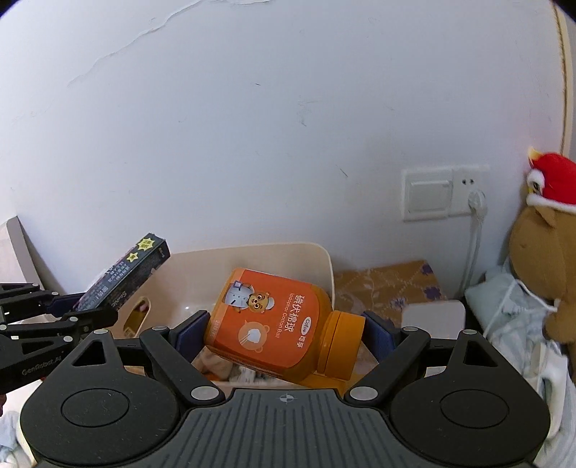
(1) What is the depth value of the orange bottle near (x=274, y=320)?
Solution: The camera sees the orange bottle near (x=274, y=320) at a depth of 0.113 m.
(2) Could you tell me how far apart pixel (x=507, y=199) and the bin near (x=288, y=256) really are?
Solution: As the crow flies, pixel (x=507, y=199) to the bin near (x=288, y=256) is 0.406 m.
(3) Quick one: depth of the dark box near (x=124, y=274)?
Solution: The distance between the camera and the dark box near (x=124, y=274) comes out to 0.220 m.
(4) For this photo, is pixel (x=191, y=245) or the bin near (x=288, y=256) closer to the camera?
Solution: Checking pixel (x=191, y=245) against the bin near (x=288, y=256), the one with less depth is the bin near (x=288, y=256).
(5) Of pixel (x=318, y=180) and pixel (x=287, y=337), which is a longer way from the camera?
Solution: Between pixel (x=318, y=180) and pixel (x=287, y=337), the one lying at greater depth is pixel (x=318, y=180).
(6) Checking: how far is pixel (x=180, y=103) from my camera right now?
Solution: Pixel (x=180, y=103) is at a depth of 0.295 m.
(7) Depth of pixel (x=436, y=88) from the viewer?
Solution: Looking through the camera, pixel (x=436, y=88) is about 0.266 m away.
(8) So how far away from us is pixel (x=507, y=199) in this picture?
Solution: Pixel (x=507, y=199) has a depth from the camera of 0.353 m.
